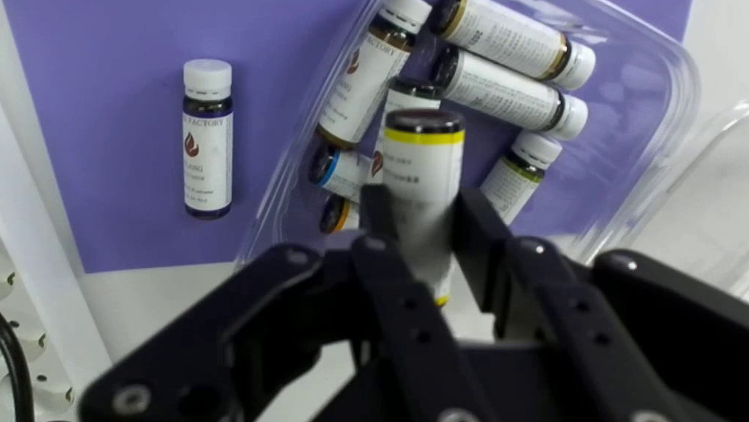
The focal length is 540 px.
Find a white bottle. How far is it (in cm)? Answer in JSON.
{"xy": [207, 74], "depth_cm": 25.0}
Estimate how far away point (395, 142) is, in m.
0.16
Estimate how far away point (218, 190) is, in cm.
27.4
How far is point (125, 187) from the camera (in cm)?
29.5
